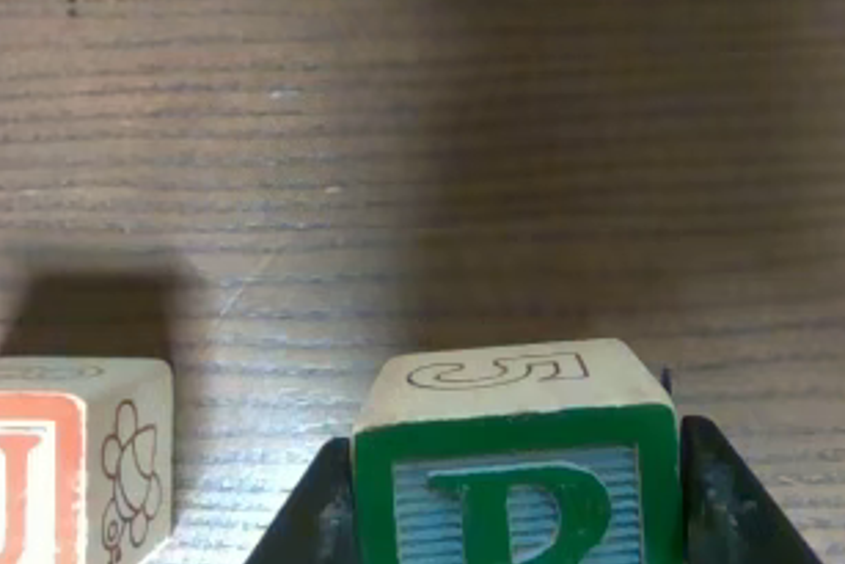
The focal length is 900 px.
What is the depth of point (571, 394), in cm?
8.7
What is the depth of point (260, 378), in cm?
14.3
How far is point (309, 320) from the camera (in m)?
0.143
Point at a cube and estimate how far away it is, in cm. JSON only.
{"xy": [516, 438], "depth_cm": 8.1}
